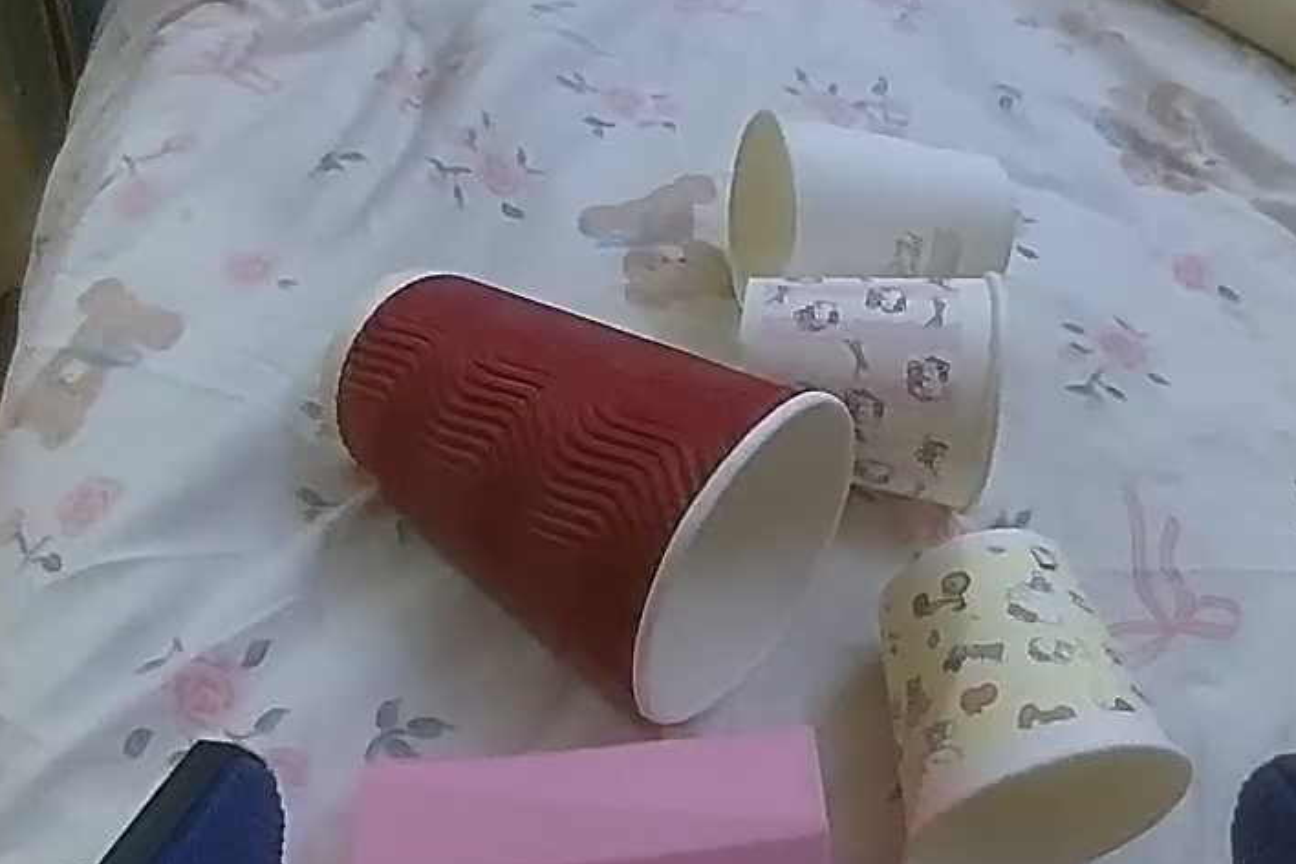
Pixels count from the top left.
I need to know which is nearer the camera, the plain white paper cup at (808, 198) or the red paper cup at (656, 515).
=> red paper cup
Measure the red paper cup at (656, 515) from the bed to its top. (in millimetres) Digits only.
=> 73
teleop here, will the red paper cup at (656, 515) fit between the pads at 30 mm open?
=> No
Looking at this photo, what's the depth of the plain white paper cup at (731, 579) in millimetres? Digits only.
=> 283
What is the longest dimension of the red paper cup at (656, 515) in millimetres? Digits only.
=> 131
